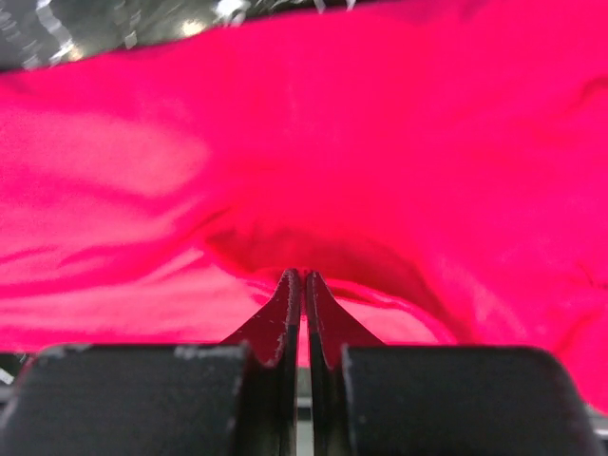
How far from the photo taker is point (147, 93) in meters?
0.140

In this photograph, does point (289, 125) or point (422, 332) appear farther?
point (422, 332)

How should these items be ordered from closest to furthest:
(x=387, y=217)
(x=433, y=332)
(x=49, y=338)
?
(x=387, y=217), (x=433, y=332), (x=49, y=338)

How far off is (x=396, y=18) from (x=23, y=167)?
6.79 inches

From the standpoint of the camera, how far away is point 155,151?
156 mm

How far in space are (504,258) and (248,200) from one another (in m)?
0.126

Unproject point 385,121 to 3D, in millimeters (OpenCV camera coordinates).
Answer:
(29, -42, 141)

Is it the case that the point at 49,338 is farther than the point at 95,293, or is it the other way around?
the point at 49,338

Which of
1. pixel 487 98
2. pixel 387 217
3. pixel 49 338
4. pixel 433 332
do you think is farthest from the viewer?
pixel 49 338

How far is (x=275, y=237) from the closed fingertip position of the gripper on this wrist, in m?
0.036

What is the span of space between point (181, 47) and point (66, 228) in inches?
4.52

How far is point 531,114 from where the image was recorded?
138 mm

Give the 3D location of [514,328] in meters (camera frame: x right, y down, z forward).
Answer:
(0.110, 0.051, 0.196)

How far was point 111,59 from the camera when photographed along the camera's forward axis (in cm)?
14.2

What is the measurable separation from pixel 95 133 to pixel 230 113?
59 millimetres

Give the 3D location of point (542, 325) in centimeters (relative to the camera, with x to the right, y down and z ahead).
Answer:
(12.3, 4.9, 19.3)

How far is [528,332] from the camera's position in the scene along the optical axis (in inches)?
7.73

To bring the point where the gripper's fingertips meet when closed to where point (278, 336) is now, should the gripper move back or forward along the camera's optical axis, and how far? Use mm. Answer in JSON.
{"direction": "back", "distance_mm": 66}

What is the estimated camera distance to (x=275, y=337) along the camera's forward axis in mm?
83

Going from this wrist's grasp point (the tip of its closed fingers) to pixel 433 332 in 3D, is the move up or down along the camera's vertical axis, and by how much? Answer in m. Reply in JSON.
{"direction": "down", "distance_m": 0.036}

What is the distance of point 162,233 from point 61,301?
10.1 cm

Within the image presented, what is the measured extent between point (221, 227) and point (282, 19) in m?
0.094

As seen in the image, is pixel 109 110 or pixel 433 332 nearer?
pixel 109 110

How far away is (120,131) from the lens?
0.490ft

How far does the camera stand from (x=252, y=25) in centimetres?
12.6

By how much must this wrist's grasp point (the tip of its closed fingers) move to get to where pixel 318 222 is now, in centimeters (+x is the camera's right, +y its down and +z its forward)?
(0.7, -2.4, 2.1)

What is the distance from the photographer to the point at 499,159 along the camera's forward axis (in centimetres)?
15.1
